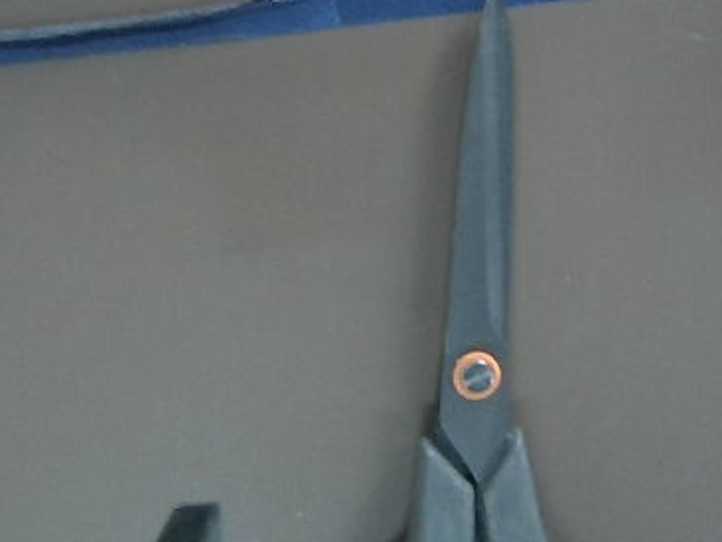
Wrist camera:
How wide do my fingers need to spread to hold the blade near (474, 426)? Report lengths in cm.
1.3 centimeters
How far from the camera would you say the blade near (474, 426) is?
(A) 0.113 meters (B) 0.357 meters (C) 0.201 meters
C
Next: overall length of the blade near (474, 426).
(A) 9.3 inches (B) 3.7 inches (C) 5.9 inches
B
